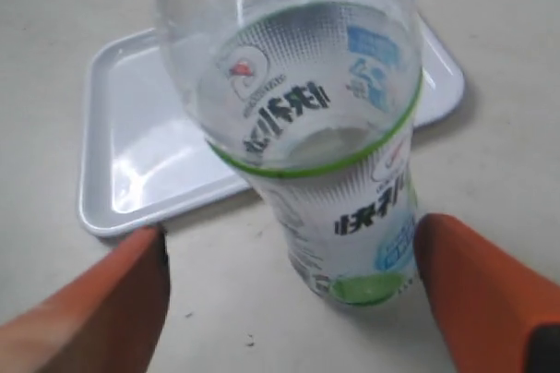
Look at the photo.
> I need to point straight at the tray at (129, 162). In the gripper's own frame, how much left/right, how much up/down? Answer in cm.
The sideways and vertical offset from the gripper's axis to the tray at (129, 162) is 12.0 centimetres to the left and 6.4 centimetres down.
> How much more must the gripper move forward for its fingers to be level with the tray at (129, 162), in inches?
Along the tool axis, the tray at (129, 162) sits beyond the tool tip by 8.2 inches.
